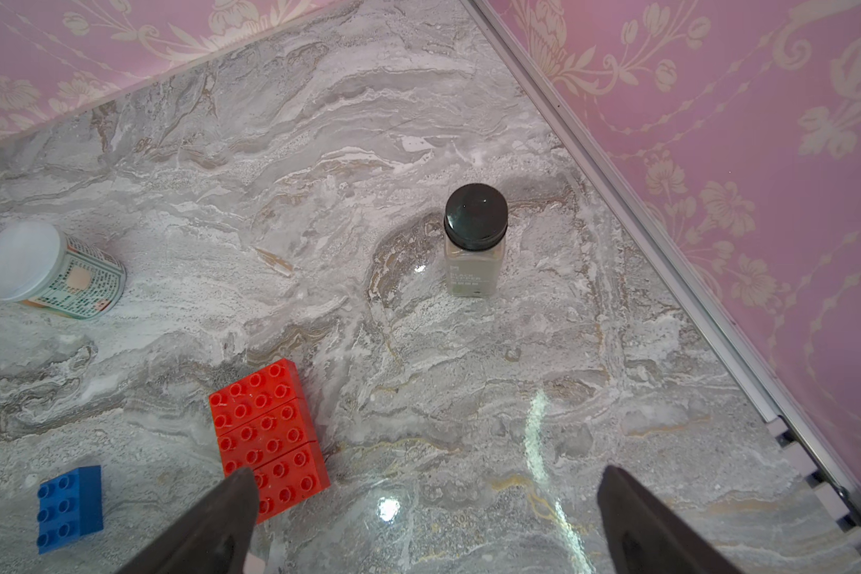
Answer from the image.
Question: Approach-axis distance from fingertips to the white-lidded tub at [45, 267], please. In cm, please. Round it. Tell me briefly.
Answer: Looks like 20 centimeters.

Question: Give me the in-plane correction for aiming the gripper at the black-capped jar at [475, 239]. In cm, please. Round it. Tell me briefly.
Answer: 3 centimeters to the right and 1 centimeter up.

Question: how much further forward from the fingertips to the black-capped jar at [475, 239]
In cm, please. Round it. Tell me briefly.
Answer: About 15 centimeters, forward only.

Question: How far must I translate sideways so my jaws align with the white-lidded tub at [45, 267]? In cm, please. Round it. Tell me briefly.
Answer: Close to 31 centimeters to the left.

